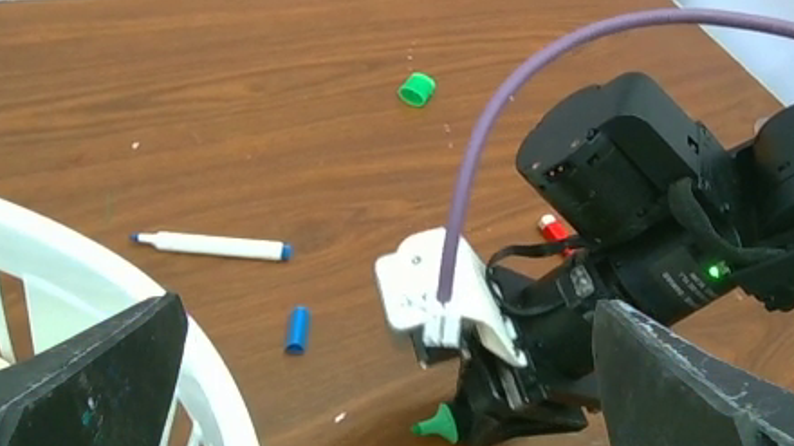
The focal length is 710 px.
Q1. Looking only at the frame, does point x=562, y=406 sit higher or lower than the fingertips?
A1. lower

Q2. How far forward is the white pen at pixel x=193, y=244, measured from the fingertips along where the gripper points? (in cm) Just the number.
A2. 22.8

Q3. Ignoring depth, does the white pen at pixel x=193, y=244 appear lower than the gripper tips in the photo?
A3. no

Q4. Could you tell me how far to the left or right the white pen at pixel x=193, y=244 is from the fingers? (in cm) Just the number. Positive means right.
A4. -15.3

